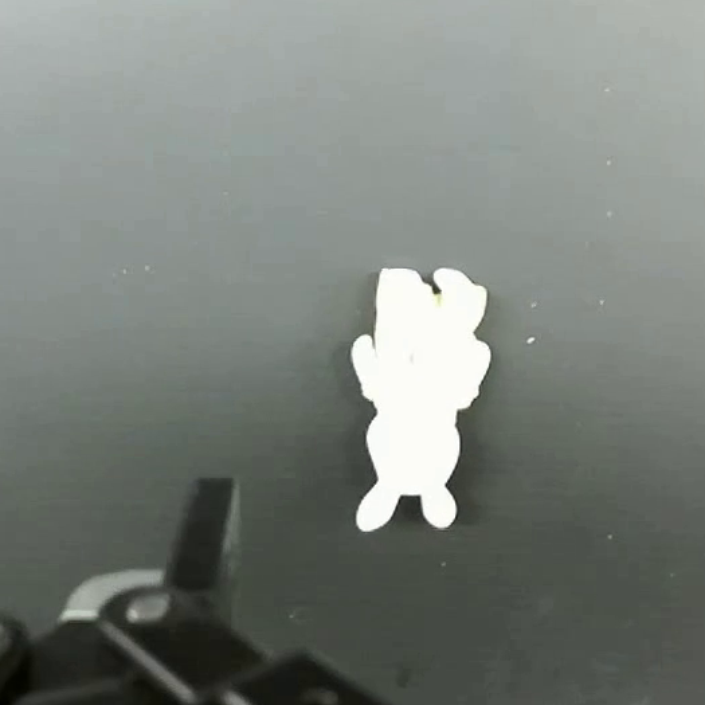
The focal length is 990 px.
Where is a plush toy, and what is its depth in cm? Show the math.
Location: (414, 388)
Opposite edges: (418, 272), (427, 523)
Apparent size = sqrt((427 - 418)^2 + (523 - 272)^2) = 251 px
Physical size ≈ 9.8 cm
Depth = focal length * physical size / apparent size = 990 * 9.8 / 251 = 38.7 cm
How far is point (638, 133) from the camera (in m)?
0.344
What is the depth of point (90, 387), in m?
0.380
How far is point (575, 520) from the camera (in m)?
0.384
